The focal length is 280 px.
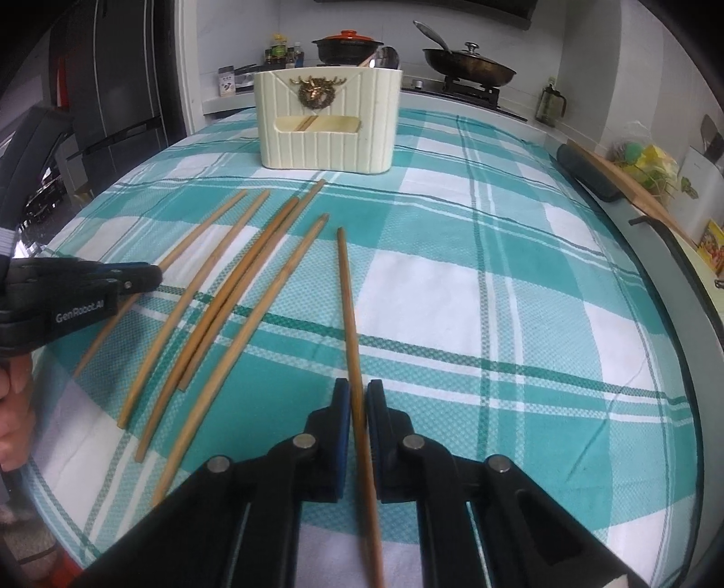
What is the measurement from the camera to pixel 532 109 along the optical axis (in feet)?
2.555

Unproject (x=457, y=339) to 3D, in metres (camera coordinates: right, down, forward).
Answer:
(0.056, 0.014, 0.148)

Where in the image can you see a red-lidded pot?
[345, 43]

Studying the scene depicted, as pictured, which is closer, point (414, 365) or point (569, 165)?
point (414, 365)

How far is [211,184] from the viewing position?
26.6 centimetres

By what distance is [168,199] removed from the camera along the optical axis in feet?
0.819

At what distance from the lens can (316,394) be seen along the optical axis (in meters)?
0.124

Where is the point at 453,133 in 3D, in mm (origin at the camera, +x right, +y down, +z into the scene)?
(195, -363, 453)

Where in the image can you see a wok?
(470, 68)

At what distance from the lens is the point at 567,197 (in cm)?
31.6

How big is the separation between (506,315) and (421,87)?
78.8 centimetres

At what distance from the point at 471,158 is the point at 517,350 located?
34.7 centimetres

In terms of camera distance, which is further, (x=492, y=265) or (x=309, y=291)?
(x=492, y=265)

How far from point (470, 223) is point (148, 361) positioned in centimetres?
26.2

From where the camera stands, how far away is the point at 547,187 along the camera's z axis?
0.323 meters

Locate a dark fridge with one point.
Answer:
(118, 91)

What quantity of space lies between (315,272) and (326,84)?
0.645 ft

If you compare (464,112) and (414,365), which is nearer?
(414,365)

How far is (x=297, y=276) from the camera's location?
173 mm

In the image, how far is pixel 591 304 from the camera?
171 millimetres
